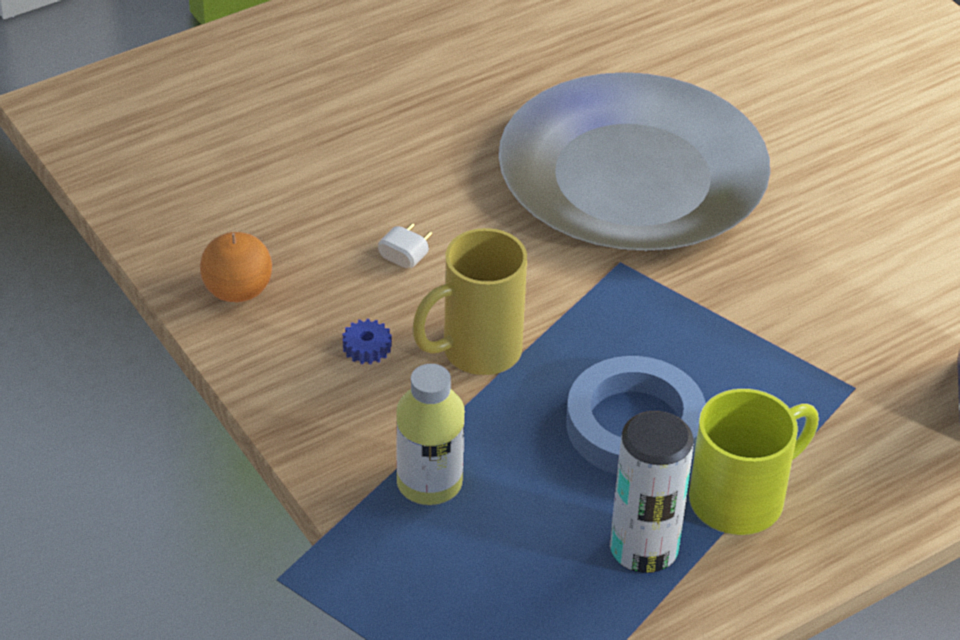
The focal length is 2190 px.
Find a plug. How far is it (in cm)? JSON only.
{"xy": [403, 246], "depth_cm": 190.7}
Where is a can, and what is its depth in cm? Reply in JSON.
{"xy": [651, 491], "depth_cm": 161.0}
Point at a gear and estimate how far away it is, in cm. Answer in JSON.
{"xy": [367, 341], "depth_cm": 183.6}
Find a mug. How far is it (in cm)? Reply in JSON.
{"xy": [479, 302], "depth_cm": 176.8}
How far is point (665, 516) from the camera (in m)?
1.633
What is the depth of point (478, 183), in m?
2.001
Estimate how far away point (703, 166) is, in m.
2.020
